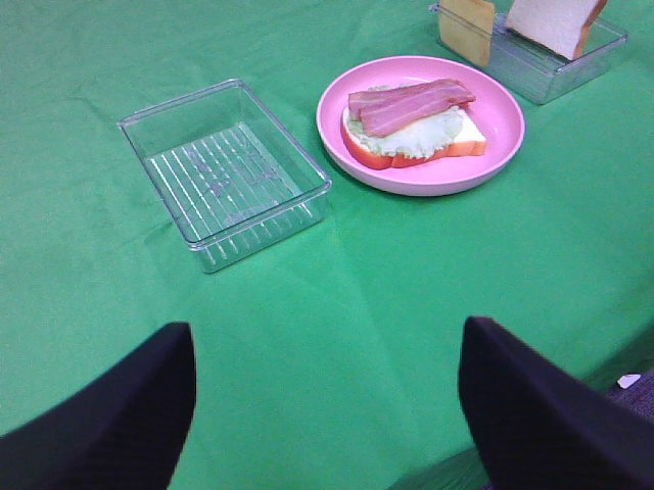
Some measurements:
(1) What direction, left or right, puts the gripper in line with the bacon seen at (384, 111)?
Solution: right
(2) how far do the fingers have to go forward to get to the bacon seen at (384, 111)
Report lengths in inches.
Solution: 16.7 inches
